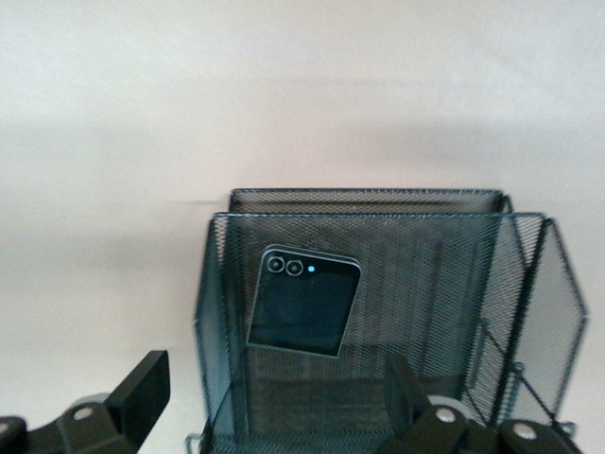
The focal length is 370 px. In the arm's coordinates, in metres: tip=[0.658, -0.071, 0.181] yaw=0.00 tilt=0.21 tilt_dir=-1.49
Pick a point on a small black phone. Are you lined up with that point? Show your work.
Small black phone: at (302, 301)
Where the gripper would land: (285, 269)
Error right in the image ≈ 0.012 m
Error up in the image ≈ -0.026 m
Image right, in the arm's axes = (cos(yaw), sin(yaw)) = (cos(0.00), sin(0.00)) = (1.000, 0.000)
Image up, in the arm's axes = (-sin(yaw), cos(yaw)) = (0.000, 1.000)
Move = error right * image right + error up * image up = 0.012 * (1.000, 0.000) + (-0.026) * (0.000, 1.000) = (0.012, -0.026) m
Target = tip + move = (0.658, -0.071) + (0.012, -0.026) = (0.670, -0.097) m
Distance to move = sqrt(0.012^2 + (-0.026)^2) = 0.029 m
Lined up (within 0.02 m)? 0.029 >= 0.02, so no
